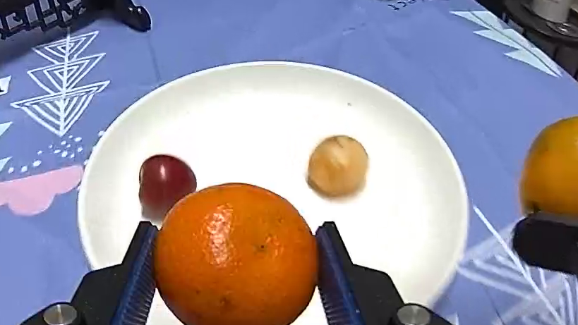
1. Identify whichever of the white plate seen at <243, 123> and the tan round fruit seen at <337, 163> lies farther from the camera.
The white plate is more distant.
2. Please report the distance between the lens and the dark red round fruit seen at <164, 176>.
The dark red round fruit seen at <164, 176> sits about 26.9 cm away.
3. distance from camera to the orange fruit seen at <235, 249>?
9.9 cm or so.
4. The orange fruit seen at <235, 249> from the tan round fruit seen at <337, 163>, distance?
About 19.4 cm apart.
